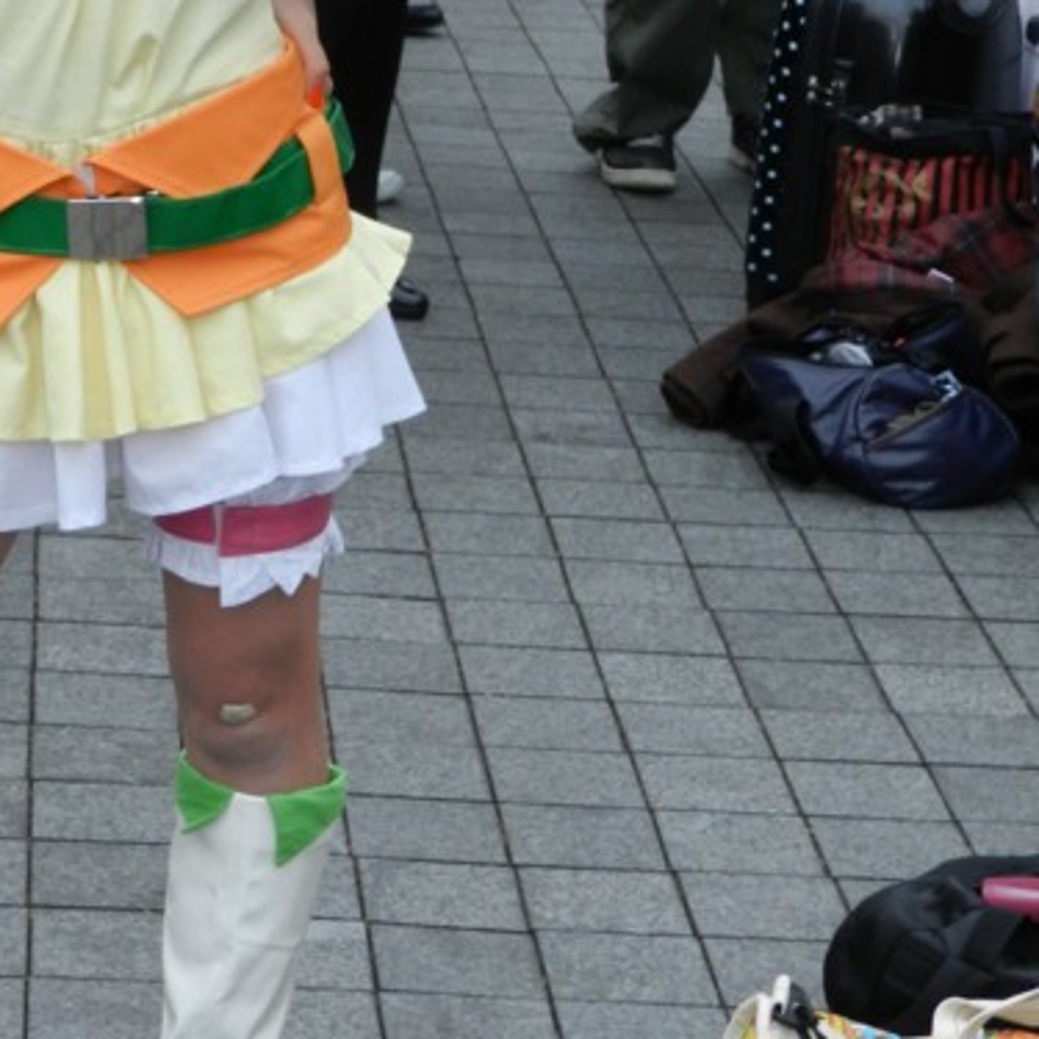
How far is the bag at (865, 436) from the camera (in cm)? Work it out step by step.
Edge pixels: (742, 384), (1020, 462)
Real size ≈ 35.1 cm
Apparent size = √((1020 − 742)² + (462 − 384)²) = 289 px
Focal length ≈ 3840 px
Distance from the camera = focal length × real size / apparent size = 3840 × 35.1 / 289 = 466.4 cm
